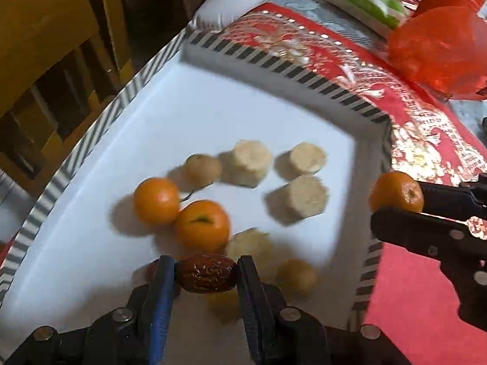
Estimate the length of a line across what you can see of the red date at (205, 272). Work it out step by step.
Physical span ≈ 1.9 cm
Edges: (205, 254), (205, 294)
Span in pixels = 294 − 254 = 40 px
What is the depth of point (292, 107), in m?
0.24
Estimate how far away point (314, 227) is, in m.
0.20
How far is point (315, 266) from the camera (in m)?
0.18
